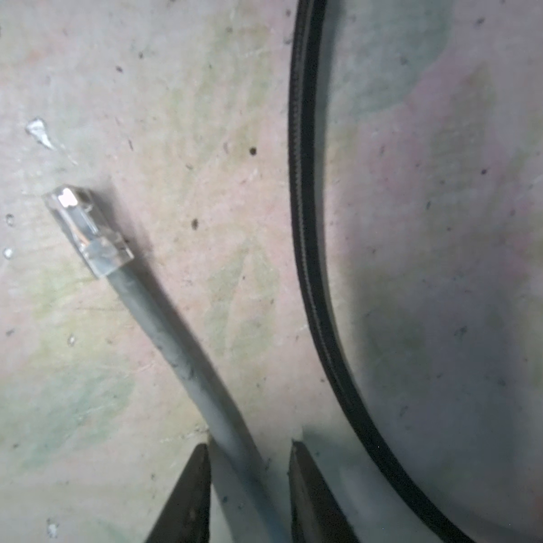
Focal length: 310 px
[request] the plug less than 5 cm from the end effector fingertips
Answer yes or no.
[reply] no
